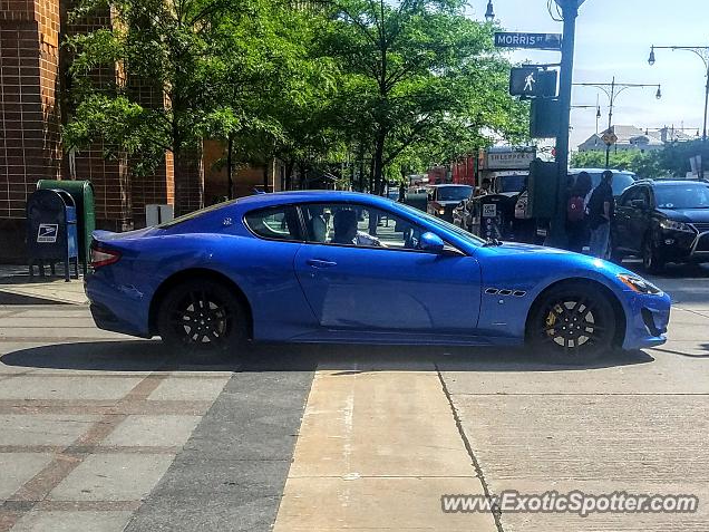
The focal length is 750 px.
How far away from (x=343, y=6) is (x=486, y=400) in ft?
45.2

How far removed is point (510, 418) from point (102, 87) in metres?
11.4

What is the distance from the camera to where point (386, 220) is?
6.89 meters

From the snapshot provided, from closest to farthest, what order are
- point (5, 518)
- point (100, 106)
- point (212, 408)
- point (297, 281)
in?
point (5, 518) → point (212, 408) → point (297, 281) → point (100, 106)

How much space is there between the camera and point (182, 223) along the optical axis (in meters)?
6.82

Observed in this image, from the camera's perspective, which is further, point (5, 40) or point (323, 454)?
point (5, 40)

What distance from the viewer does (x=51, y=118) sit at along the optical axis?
532 inches

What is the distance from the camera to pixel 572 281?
21.3 feet

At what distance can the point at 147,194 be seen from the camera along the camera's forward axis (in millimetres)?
18920

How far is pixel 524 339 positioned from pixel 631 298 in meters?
0.99

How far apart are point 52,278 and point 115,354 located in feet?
18.3

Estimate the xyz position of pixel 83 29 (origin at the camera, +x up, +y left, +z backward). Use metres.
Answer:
(4.83, 5.55, -15.28)

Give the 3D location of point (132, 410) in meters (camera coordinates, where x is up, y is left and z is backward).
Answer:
(-1.03, 1.59, -5.34)

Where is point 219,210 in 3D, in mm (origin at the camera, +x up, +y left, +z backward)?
(508, 1235, -6812)

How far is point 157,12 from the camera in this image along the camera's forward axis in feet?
40.9

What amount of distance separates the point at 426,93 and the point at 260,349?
10637mm

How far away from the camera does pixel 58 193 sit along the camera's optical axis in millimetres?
11288

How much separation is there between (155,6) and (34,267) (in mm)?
4988

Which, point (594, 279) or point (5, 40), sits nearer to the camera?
point (594, 279)

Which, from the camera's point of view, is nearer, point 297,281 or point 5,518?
point 5,518

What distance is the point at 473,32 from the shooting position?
54.9 feet

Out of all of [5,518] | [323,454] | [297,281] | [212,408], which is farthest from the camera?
[297,281]

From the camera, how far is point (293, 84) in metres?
12.5
